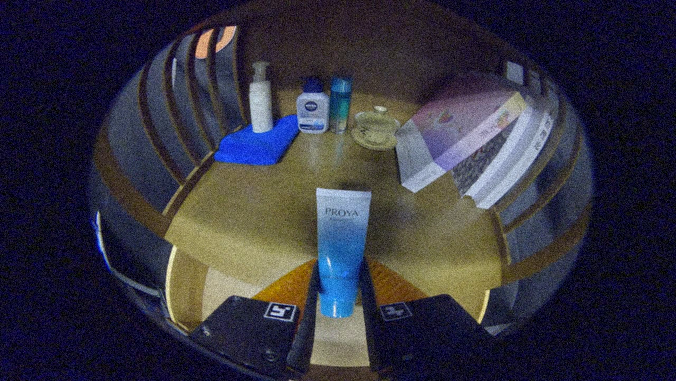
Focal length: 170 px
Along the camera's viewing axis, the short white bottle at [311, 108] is 11 inches out.
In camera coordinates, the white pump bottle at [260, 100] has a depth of 10 inches.
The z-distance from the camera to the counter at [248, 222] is 7 inches.
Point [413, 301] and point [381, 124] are 11 inches apart.
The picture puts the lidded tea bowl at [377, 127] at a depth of 10 inches.
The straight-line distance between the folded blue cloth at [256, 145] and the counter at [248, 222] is 6 inches.
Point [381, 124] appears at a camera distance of 10 inches.
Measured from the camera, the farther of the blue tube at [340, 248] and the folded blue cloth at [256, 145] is the folded blue cloth.
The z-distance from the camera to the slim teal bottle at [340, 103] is 11 inches.
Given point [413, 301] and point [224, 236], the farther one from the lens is point [224, 236].
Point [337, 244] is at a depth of 5 inches.
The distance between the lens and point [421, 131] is 9 inches.
